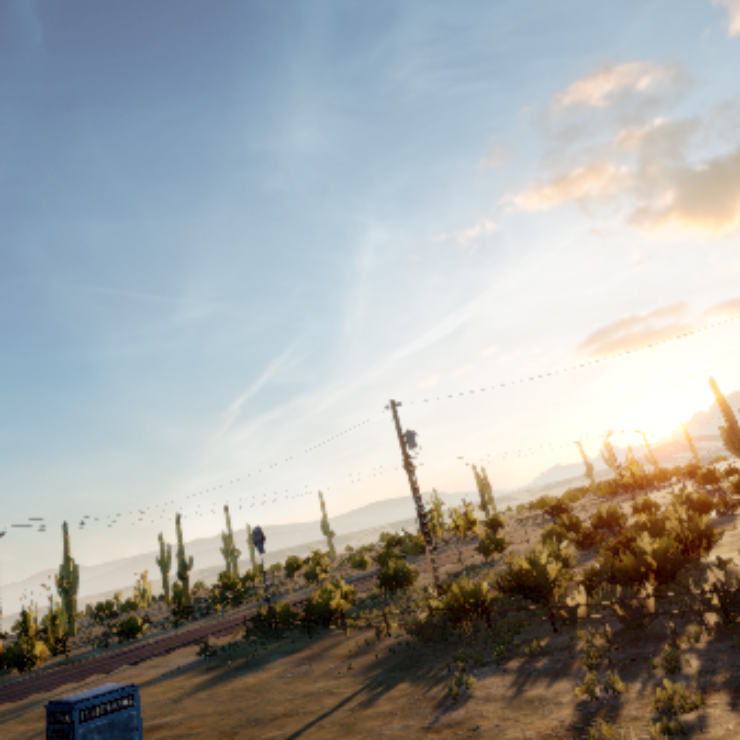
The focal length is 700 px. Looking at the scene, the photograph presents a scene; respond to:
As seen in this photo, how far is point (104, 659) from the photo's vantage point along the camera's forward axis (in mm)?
39170

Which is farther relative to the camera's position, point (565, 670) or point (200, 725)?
point (200, 725)

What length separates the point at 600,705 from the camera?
15691 millimetres

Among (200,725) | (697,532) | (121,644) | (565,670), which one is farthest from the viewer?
(121,644)

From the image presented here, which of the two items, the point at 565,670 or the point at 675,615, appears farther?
the point at 675,615

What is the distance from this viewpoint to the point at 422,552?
217ft

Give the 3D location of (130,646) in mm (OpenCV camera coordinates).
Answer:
(-14738, 16178, 44197)

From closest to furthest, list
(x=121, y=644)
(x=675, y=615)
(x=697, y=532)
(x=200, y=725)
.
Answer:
(x=200, y=725)
(x=675, y=615)
(x=697, y=532)
(x=121, y=644)

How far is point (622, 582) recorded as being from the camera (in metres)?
27.7

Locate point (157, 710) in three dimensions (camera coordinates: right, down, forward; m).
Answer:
(-6.86, 10.34, 23.39)

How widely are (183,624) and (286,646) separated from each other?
2208 cm

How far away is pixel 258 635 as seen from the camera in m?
34.9

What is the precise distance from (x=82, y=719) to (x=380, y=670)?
14.2m

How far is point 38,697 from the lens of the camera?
31.1 meters

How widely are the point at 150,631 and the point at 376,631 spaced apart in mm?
28689

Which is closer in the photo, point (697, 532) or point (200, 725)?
point (200, 725)

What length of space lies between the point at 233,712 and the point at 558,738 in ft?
34.6

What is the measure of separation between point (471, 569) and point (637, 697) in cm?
2936

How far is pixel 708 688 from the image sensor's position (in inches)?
614

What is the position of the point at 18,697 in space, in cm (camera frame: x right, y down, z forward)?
(-1529, 1372, 3142)

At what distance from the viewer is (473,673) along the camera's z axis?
20510 mm

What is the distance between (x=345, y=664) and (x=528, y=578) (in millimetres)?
7811

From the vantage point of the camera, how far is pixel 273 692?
75.1ft
